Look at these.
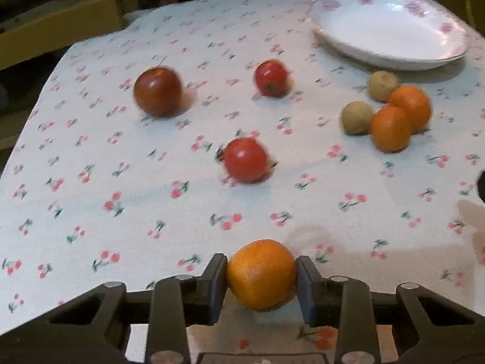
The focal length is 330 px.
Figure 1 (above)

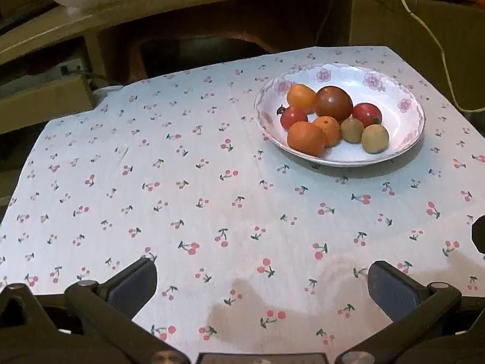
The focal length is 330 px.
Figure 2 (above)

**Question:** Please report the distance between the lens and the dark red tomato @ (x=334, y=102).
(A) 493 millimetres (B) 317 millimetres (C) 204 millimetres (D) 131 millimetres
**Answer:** B

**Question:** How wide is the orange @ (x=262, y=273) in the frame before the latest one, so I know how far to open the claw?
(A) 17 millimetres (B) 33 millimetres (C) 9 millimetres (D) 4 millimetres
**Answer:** B

